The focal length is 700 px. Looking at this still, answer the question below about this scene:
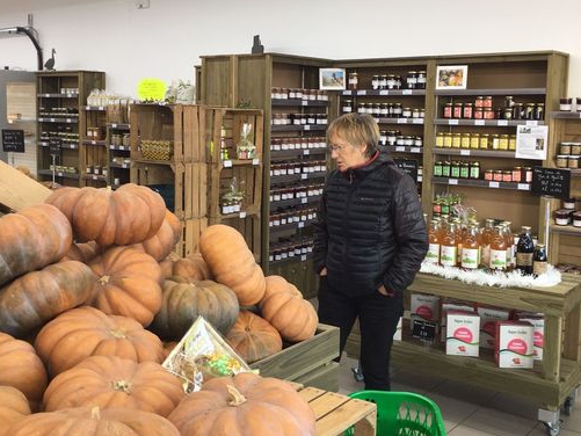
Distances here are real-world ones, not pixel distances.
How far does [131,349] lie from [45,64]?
10.2 m

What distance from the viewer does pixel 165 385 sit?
5.15ft

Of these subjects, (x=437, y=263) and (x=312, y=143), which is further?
(x=312, y=143)

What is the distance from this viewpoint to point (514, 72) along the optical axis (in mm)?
6791

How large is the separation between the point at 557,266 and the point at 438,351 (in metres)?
2.30

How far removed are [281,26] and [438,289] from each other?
503 cm

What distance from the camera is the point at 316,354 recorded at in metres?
2.49

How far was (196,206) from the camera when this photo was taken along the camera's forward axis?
634cm

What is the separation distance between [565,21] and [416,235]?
4.08 meters

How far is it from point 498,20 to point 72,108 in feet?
21.0

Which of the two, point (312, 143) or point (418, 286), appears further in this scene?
point (312, 143)

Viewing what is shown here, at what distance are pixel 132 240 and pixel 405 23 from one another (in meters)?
5.99

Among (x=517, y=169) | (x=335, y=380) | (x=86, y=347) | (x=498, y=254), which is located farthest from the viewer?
(x=517, y=169)

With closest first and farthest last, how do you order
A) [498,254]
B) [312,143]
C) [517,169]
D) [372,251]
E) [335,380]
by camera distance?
1. [335,380]
2. [372,251]
3. [498,254]
4. [517,169]
5. [312,143]

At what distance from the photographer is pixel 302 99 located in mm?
7539

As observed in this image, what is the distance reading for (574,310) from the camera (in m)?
4.59

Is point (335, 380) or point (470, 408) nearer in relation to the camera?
point (335, 380)

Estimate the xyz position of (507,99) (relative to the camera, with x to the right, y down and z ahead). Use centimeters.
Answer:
(205, -113, 671)

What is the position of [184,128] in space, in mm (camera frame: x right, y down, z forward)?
(-931, -793, 6154)

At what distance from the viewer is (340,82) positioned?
7.76m

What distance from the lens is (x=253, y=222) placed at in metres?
7.24

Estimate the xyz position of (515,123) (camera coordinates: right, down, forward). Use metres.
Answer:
(2.04, -0.86, 6.43)

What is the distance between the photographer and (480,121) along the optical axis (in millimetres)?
6656
